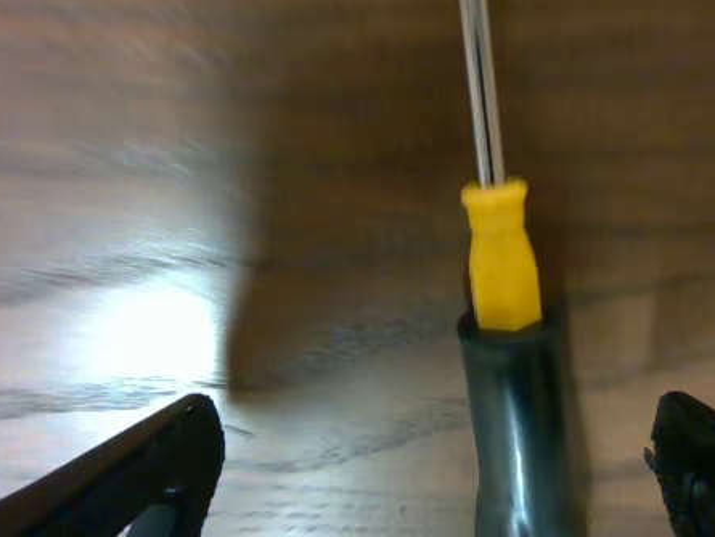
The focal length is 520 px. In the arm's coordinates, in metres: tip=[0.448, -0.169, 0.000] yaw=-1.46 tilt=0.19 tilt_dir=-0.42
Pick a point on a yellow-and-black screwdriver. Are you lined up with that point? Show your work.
Yellow-and-black screwdriver: pixel (508, 330)
Spot straight below the gripper: (421, 401)
Offset right in the picture ≈ 0.015 m
Offset up in the picture ≈ 0.020 m
Picture right, in the arm's axes = (cos(yaw), sin(yaw)) = (cos(-1.46), sin(-1.46)) = (0.111, -0.994)
Picture up, in the arm's axes = (-sin(yaw), cos(yaw)) = (0.994, 0.111)
Move = offset right × picture right + offset up × picture up = 0.015 × (0.111, -0.994) + 0.020 × (0.994, 0.111) = (0.022, -0.013) m
Target = tip + move = (0.448, -0.169) + (0.022, -0.013) = (0.470, -0.182) m
Distance to move = √(0.022² + (-0.013)²) = 0.026 m
Lined up (within 0.02 m)? 0.026 ≥ 0.02, so no
